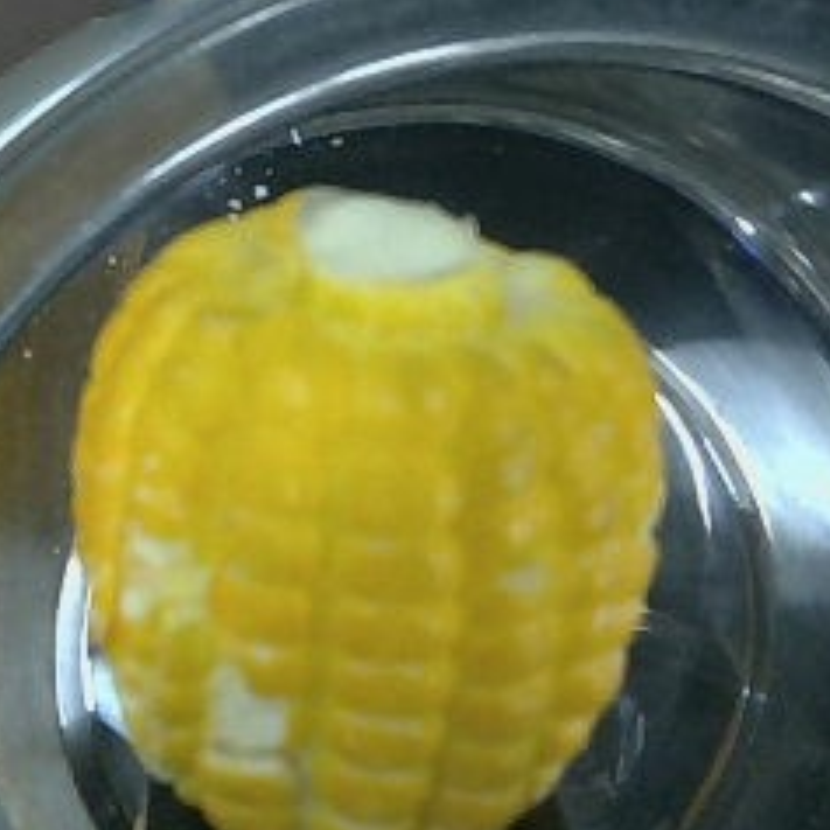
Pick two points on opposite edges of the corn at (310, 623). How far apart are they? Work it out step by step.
Physical size ≈ 4.4 cm
Edge pixels: (96, 623), (635, 623)
Size in pixels = 635 - 96 = 539 px
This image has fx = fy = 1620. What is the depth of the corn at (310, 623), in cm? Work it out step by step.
Depth = focal length × physical size / size in pixels = 1620 × 4.4 / 539 = 13.2 cm
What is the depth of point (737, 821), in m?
0.308
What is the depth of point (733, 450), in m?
0.301
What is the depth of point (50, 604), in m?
0.276
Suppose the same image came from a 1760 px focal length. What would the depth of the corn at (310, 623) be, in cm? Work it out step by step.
Depth = focal length × physical size / size in pixels = 1760 × 4.4 / 539 = 14.4 cm
